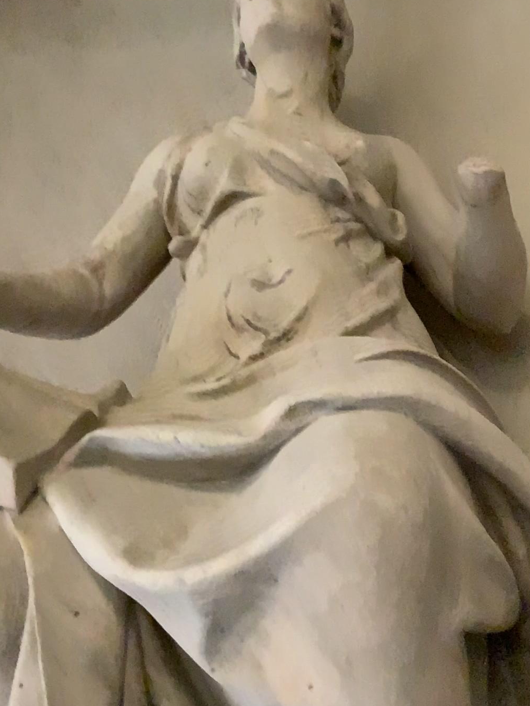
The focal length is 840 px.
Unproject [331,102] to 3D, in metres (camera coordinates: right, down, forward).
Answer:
(0.24, -0.91, 3.09)

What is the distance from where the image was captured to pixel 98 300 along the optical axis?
222 cm

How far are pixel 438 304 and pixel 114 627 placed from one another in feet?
4.83

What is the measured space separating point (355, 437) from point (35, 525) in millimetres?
528

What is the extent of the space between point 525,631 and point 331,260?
0.90 metres

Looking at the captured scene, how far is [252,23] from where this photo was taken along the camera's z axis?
8.22 ft

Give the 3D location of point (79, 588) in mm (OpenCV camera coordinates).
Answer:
(-271, 343, 1233)

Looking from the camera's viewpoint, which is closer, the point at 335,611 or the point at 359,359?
the point at 335,611

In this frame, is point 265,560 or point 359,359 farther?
point 359,359

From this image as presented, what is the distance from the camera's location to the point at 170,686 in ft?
3.98

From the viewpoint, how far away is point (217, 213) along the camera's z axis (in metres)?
2.16

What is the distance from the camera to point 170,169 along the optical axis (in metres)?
2.35

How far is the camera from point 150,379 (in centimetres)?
190

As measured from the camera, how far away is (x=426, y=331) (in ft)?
8.07

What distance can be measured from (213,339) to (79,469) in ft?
1.85

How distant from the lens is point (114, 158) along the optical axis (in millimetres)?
3180

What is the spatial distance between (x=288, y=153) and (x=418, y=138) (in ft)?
3.12

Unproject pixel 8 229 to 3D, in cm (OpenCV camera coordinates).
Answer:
(-89, -43, 296)

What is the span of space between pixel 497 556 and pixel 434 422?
223 millimetres

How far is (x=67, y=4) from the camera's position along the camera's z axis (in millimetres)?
3483
